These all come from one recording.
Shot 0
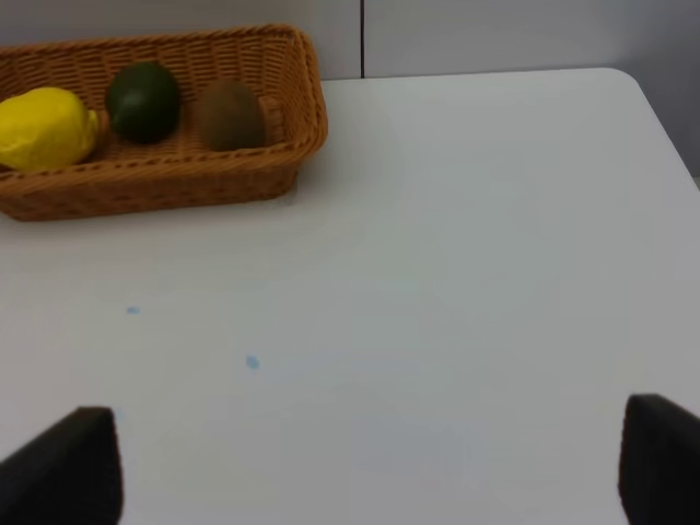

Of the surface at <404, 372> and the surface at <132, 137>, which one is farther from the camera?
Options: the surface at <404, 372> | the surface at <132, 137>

the surface at <132, 137>

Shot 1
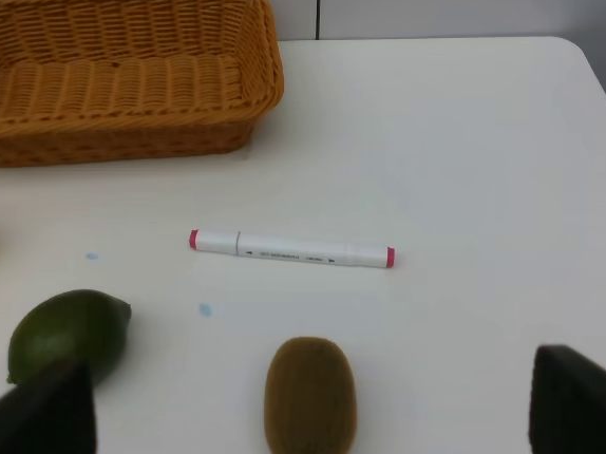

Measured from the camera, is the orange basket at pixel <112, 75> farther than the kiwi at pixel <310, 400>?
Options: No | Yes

Yes

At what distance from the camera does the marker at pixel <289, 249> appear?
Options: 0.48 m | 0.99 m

0.48 m

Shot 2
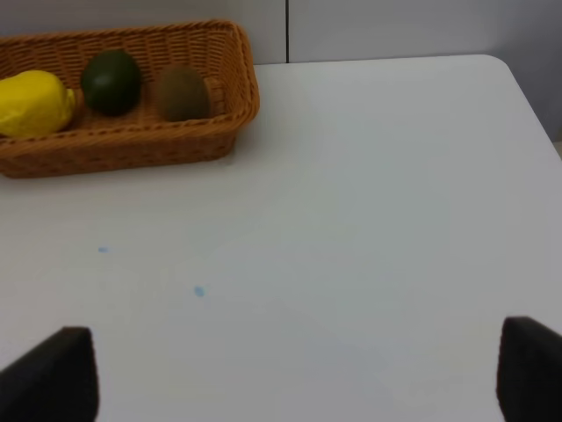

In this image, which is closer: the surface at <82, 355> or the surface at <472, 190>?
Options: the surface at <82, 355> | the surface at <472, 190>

the surface at <82, 355>

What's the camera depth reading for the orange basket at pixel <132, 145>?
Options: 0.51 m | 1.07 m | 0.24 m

0.51 m

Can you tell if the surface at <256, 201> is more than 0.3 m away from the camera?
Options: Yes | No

Yes

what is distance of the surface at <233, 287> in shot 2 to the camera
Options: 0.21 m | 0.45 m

0.45 m

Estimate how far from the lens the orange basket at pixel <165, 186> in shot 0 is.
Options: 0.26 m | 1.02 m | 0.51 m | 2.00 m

0.51 m

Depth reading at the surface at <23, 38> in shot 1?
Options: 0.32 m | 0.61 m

0.61 m

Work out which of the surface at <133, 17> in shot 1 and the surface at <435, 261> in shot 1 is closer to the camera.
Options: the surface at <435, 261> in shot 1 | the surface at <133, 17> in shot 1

the surface at <435, 261> in shot 1

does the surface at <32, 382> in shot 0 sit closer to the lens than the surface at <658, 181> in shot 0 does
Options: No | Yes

Yes

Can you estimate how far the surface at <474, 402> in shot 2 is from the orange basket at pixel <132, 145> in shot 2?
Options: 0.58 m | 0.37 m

0.37 m

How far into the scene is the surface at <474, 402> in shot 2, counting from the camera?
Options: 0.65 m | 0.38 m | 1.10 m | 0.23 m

0.38 m

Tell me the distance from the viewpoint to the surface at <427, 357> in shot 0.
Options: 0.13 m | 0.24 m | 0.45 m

0.45 m

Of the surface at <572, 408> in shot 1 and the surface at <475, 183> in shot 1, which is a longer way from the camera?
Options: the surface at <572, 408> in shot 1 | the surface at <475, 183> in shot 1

the surface at <475, 183> in shot 1

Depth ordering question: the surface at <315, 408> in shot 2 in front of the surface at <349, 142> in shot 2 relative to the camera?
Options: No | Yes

Yes

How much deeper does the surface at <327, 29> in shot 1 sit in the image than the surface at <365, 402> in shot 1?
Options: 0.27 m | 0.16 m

0.27 m

